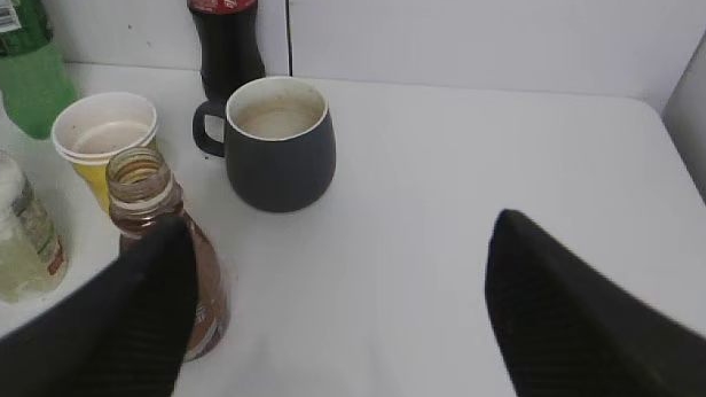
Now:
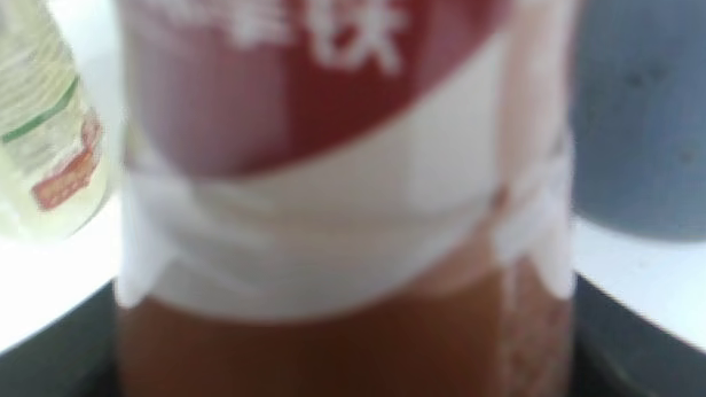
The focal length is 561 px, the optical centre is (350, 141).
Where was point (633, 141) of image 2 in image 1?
[262, 184]
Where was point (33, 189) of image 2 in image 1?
[49, 268]
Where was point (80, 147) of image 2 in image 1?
[60, 247]
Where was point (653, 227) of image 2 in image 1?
[283, 207]
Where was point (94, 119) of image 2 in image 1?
[59, 235]
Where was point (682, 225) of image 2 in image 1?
[290, 204]
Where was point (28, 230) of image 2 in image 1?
[48, 284]
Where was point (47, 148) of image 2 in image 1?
[51, 251]
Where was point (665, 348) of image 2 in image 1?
on the gripper
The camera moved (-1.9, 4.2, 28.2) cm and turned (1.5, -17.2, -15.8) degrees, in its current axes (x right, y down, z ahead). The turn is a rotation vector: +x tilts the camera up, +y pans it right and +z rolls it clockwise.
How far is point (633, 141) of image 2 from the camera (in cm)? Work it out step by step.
Match in image 1: (262, 184)
Lens distortion: small
Without the rotation = (262, 184) rotated by (-1.5, 17.2, 15.8) degrees = (419, 196)
Shift in x = 419 − 633 = -214 px
Pixels from centre = 419 − 350 = 69 px
Depth = (focal length × move right − pixels from centre × move ahead) ÷ shift = (561 × (-1.9) − 69 × 28.2) ÷ (-214) = (-1065.9 − 1945.8) ÷ (-214) = -3011.7 ÷ (-214) = 14.1 cm
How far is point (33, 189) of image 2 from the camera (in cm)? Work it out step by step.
Match in image 1: (49, 268)
Lens distortion: small
Without the rotation = (49, 268) rotated by (-1.5, 17.2, 15.8) degrees = (217, 212)
Shift in x = 217 − 33 = 184 px
Pixels from centre = 217 − 350 = -133 px
Depth = (focal length × move right − pixels from centre × move ahead) ÷ shift = (561 × (-1.9) − (-133) × 28.2) ÷ 184 = (-1065.9 − (-3750.6)) ÷ 184 = 2684.7 ÷ 184 = 14.6 cm
